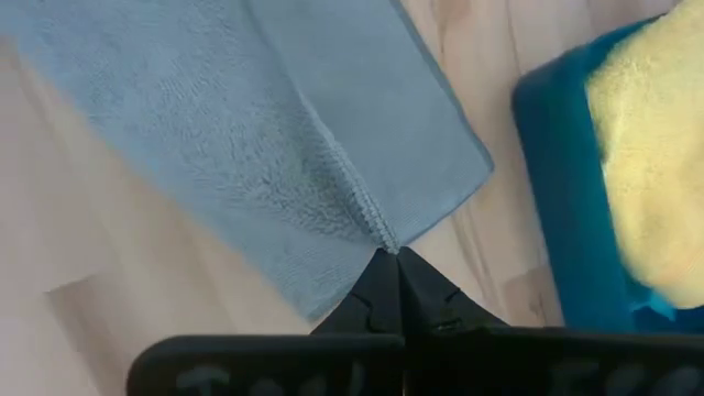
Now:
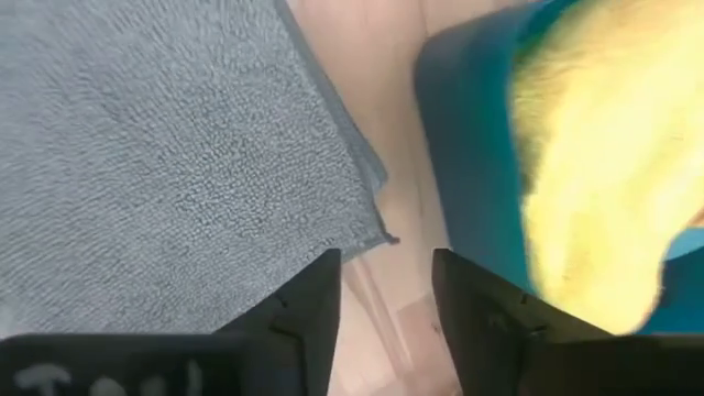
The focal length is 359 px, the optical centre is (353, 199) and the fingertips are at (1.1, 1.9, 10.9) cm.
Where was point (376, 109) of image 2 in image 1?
[487, 119]
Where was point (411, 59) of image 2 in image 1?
[511, 88]
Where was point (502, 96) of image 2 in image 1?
[582, 99]
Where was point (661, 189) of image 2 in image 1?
out of view
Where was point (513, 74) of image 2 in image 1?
[586, 80]
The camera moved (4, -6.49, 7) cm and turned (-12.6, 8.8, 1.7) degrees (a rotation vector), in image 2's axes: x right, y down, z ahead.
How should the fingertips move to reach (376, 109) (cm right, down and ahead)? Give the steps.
In image 1: (487, 119)
Lens distortion: small
Corrected for the turn = (487, 119) rotated by (12.6, -8.8, -1.7) degrees = (431, 33)
Disparity in y = 33 - 109 = -76 px
Pixels from centre = 33 - 199 = -166 px
Depth = (focal length * move down - pixels from centre * move ahead) / disparity = (359 * (-6.49) - (-166) * 7) / (-76) = (-2329.91 - (-1162)) / (-76) = -1167.91 / (-76) = 15.4 cm
Right of the camera = (x - centre x) * depth / focal length = (376 - 353) * 15.4 / 359 = 1.0 cm
Down from the camera = (y - centre y) * depth / focal length = (109 - 199) * 15.4 / 359 = -3.9 cm
Offset = (right, down, depth) - fingertips = (1.0, -3.9, 15.4) - (1.1, 1.9, 10.9) = (-0.1, -5.8, 4.5) cm
Would closing now pinch that exact spot? no
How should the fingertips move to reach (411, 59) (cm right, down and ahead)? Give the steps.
In image 1: (511, 88)
Lens distortion: small
Corrected for the turn = (511, 88) rotated by (12.6, -8.8, -1.7) degrees = (456, -1)
Disparity in y = -1 - 59 = -60 px
Pixels from centre = -1 - 199 = -200 px
Depth = (focal length * move down - pixels from centre * move ahead) / disparity = (359 * (-6.49) - (-200) * 7) / (-60) = (-2329.91 - (-1400)) / (-60) = -929.91 / (-60) = 15.5 cm
Right of the camera = (x - centre x) * depth / focal length = (411 - 353) * 15.5 / 359 = 2.5 cm
Down from the camera = (y - centre y) * depth / focal length = (59 - 199) * 15.5 / 359 = -6.0 cm
Offset = (right, down, depth) - fingertips = (2.5, -6.0, 15.5) - (1.1, 1.9, 10.9) = (1.4, -7.9, 4.6) cm
Would closing now pinch that exact spot? no
